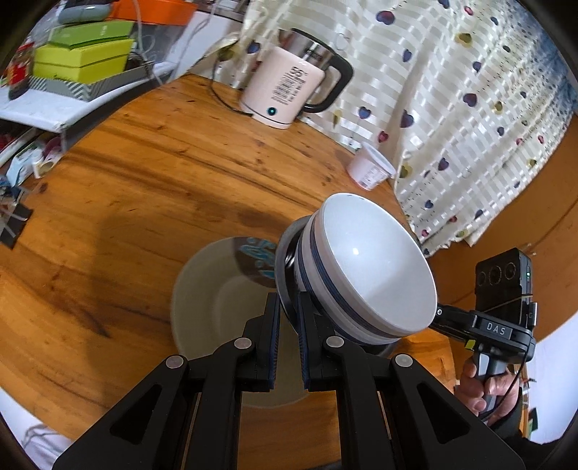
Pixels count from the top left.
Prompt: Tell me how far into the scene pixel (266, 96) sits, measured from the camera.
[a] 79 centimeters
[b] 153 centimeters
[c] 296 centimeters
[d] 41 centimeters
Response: d

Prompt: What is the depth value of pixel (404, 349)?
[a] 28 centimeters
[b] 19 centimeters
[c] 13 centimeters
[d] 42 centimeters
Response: a

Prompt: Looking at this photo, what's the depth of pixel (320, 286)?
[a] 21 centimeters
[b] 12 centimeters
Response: b

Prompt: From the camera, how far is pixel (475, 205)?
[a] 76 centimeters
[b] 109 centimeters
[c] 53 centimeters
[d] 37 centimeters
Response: a

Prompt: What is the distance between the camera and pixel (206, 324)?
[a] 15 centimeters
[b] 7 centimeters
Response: a

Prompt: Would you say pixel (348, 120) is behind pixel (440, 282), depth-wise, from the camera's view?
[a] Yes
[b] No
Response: b

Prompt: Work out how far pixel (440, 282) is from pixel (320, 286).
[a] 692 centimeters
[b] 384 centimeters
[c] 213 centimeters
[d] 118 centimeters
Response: d

